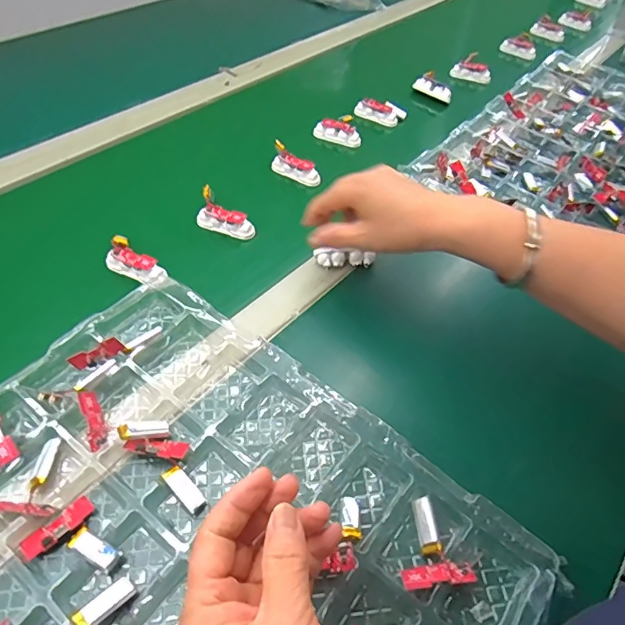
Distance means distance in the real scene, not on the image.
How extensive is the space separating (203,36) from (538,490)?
87.0cm

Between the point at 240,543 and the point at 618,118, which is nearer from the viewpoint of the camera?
the point at 240,543

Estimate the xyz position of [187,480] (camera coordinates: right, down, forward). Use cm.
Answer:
(-8.5, 11.4, 32.6)

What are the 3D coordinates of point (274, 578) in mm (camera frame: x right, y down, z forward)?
(-17, 117, 211)

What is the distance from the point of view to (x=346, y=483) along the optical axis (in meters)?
0.340

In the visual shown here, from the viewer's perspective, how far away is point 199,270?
1044 millimetres

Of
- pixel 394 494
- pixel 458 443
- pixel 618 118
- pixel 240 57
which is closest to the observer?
pixel 394 494

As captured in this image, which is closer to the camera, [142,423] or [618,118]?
[142,423]

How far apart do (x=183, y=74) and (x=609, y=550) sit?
3.087ft

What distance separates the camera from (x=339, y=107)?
3.313 feet

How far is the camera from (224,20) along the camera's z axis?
33.27 inches

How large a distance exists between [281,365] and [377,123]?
429mm

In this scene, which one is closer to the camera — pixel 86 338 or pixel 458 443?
pixel 86 338

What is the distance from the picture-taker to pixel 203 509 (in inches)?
12.67

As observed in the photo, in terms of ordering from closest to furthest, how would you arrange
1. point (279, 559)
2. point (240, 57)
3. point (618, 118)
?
point (279, 559)
point (618, 118)
point (240, 57)

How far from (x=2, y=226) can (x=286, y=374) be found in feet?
2.196

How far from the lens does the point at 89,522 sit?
1.019 ft

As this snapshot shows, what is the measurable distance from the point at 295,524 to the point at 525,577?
0.567ft

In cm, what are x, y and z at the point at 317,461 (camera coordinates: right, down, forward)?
(0.3, 10.9, 34.8)

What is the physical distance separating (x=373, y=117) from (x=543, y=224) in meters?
0.381

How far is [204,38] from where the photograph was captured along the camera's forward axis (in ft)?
2.785

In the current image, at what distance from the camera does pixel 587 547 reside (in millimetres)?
416

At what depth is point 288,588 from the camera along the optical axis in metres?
0.207
